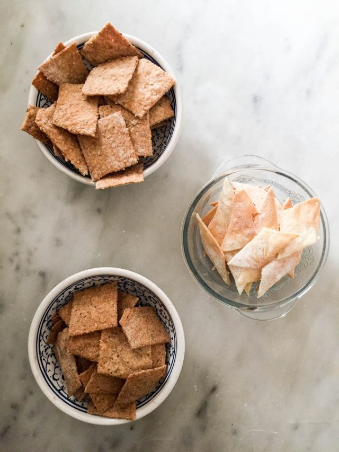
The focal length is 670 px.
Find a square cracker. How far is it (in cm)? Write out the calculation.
Position in the image: (62, 139)
Endpoints: (39, 109), (87, 173)
Size in pixels = sqrt((87 - 39)**2 + (173 - 109)**2) = 80 px
Actual size ~ 6.9 cm
Depth = focal length * actual size / size in pixels = 670 * 6.9 / 80 = 57.8 cm
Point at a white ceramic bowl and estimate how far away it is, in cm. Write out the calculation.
Position in the image: (50, 362)
Endpoints: (30, 364), (177, 313)
Size in pixels = sqrt((177 - 30)**2 + (364 - 313)**2) = 156 px
Actual size ~ 13.6 cm
Depth = focal length * actual size / size in pixels = 670 * 13.6 / 156 = 58.4 cm
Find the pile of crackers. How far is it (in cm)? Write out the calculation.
Position in the image: (100, 107)
Endpoints: (96, 34), (107, 187)
Size in pixels = sqrt((107 - 96)**2 + (187 - 34)**2) = 153 px
Actual size ~ 13.3 cm
Depth = focal length * actual size / size in pixels = 670 * 13.3 / 153 = 58.2 cm
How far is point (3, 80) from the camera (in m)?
0.633
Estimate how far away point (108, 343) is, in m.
0.585
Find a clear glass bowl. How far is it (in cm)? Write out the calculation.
Position in the image: (285, 285)
Endpoints: (237, 157), (269, 319)
Size in pixels = sqrt((269 - 237)**2 + (319 - 157)**2) = 165 px
Actual size ~ 14.4 cm
Depth = focal length * actual size / size in pixels = 670 * 14.4 / 165 = 58.5 cm
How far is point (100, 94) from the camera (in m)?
0.574
